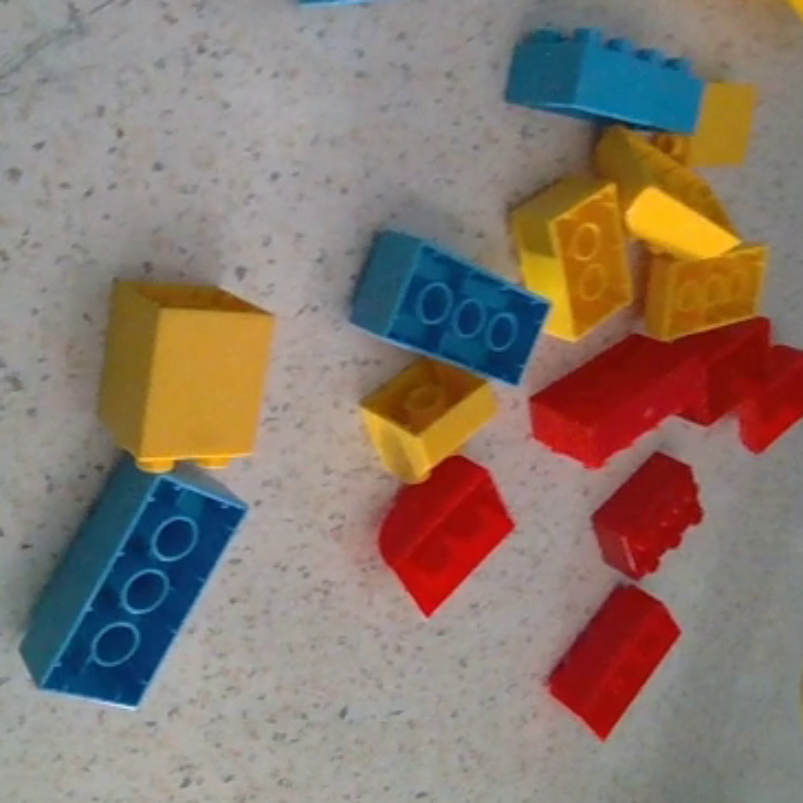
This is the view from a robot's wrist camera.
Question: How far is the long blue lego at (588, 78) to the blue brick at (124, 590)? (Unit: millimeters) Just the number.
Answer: 200

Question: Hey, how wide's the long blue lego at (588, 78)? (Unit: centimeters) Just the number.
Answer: 2.6

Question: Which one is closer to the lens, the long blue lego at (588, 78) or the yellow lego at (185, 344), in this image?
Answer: yellow lego

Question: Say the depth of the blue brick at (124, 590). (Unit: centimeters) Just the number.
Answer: 22.4

